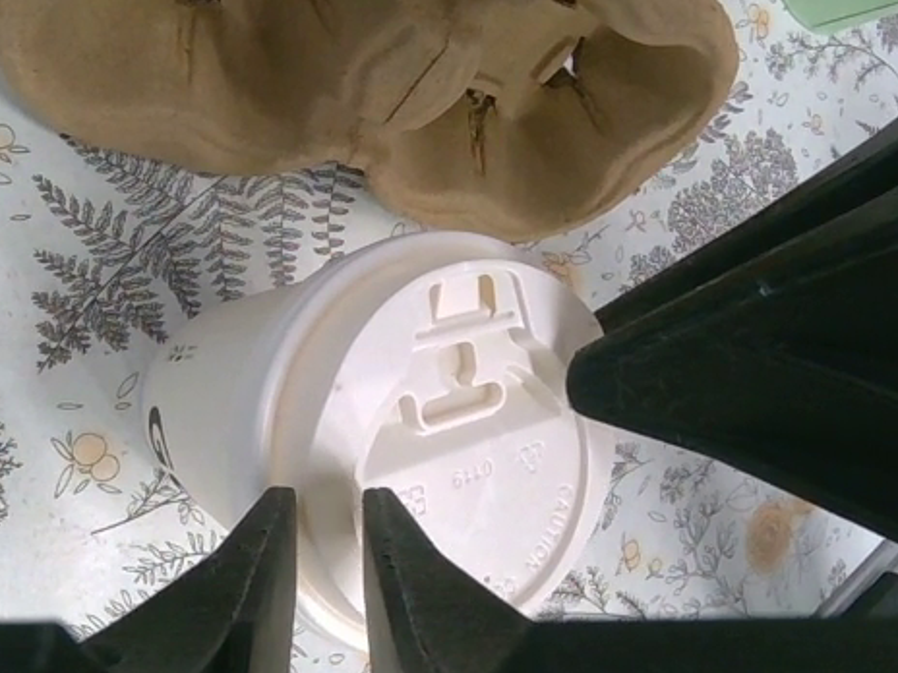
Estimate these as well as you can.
Input: Could you work out how far sideways the hand has to go to line up with the cup at (360, 380)?
Output: right: 5 millimetres
Input: Are my finger tips less than 10 millimetres off from the lid? Write 1 for yes and 0 for no.
Output: 0
Input: How far in front of the end effector tip, along its axis, is the cup at (360, 380)?
Output: 16 millimetres
